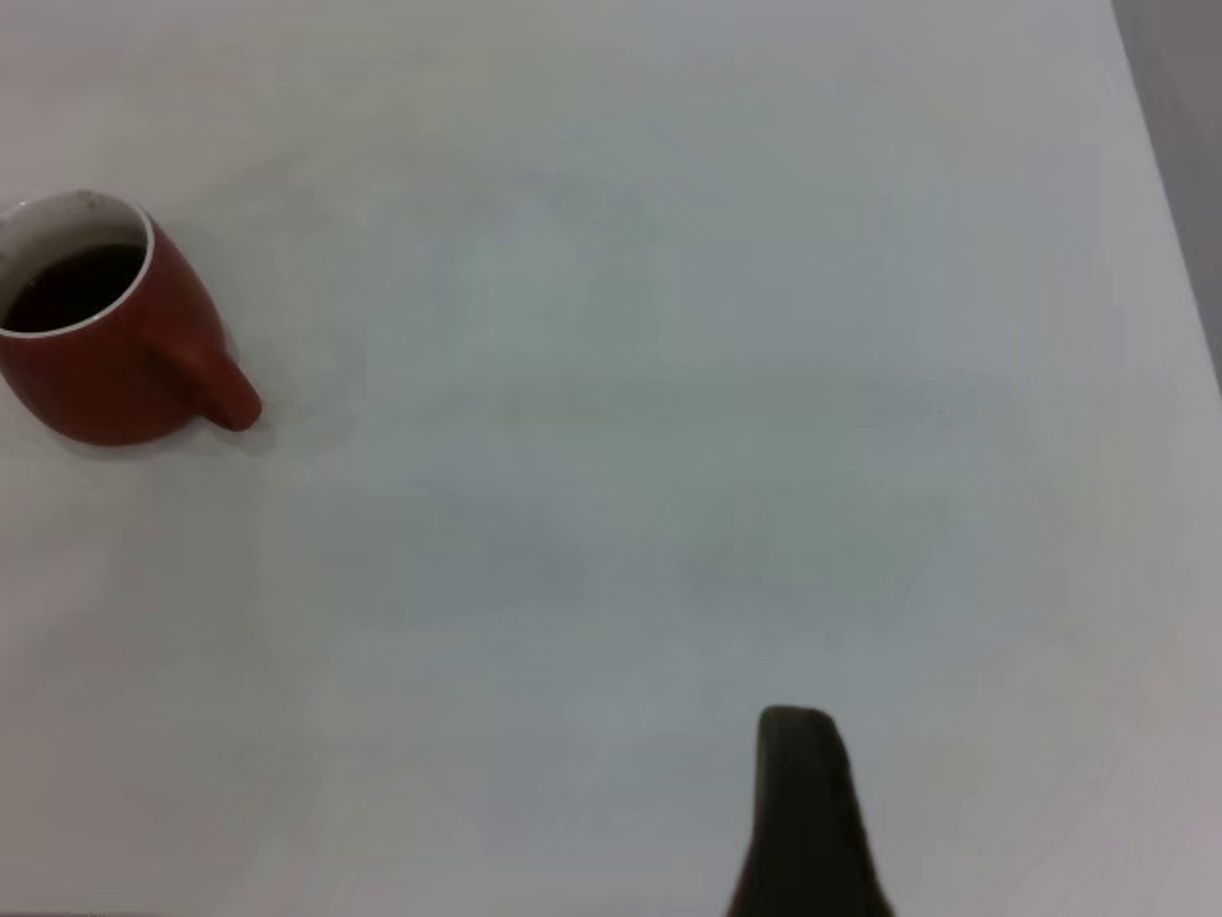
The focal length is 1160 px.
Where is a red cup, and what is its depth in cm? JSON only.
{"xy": [121, 377], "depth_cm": 51.6}
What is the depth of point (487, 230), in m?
0.624
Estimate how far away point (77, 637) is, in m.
0.509
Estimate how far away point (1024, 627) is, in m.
0.511
